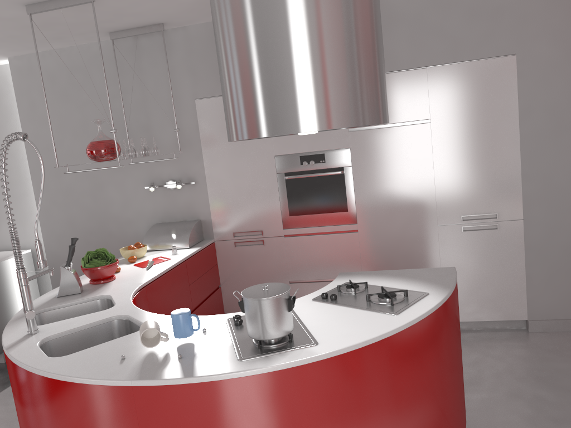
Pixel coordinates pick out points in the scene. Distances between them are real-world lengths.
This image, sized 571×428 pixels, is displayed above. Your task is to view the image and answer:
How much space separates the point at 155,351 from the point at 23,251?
3.37 metres

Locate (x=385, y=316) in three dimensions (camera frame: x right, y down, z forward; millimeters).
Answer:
(406, 417, 2018)

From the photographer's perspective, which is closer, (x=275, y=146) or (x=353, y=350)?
(x=353, y=350)

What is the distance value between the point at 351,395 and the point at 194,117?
2807 mm

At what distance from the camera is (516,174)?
3.56 meters

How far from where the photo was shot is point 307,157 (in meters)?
3.86

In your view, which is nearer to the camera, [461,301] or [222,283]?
[461,301]

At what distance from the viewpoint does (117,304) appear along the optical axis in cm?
261

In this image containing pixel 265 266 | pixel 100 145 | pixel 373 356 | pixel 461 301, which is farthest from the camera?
pixel 265 266

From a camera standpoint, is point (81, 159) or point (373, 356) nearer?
point (373, 356)

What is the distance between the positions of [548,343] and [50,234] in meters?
4.18

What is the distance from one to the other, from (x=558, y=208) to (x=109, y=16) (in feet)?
11.3

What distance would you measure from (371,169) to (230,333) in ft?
7.01

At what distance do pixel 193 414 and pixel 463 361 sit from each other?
2.30 m

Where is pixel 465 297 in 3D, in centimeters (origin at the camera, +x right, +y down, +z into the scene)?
(138, 64, 379)

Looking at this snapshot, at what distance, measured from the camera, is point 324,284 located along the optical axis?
158 inches

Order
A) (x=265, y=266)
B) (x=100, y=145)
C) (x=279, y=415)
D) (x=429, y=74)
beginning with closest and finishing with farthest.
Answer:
1. (x=279, y=415)
2. (x=100, y=145)
3. (x=429, y=74)
4. (x=265, y=266)

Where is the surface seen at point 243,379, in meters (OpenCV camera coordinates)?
(-0.14, 0.56, 1.68)

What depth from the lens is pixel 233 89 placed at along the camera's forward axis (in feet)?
5.85

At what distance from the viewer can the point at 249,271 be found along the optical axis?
4.13 meters

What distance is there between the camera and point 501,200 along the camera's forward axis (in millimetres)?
3612

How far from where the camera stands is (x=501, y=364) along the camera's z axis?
10.8 ft

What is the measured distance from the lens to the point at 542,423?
262 cm
